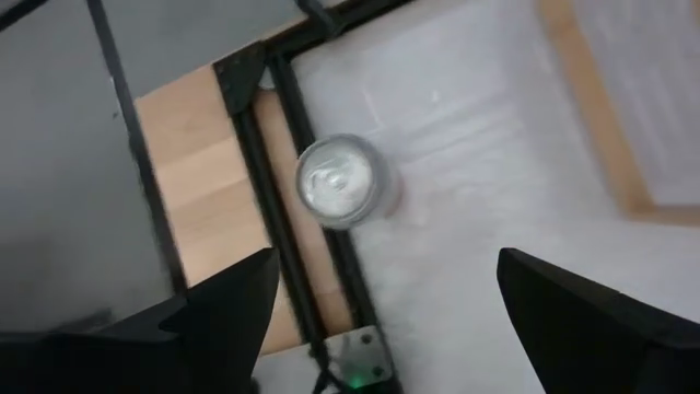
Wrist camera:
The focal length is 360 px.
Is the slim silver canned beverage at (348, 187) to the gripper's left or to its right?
The slim silver canned beverage at (348, 187)? left.

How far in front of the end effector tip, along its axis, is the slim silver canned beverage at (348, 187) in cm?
10.9 centimetres along the approach axis.

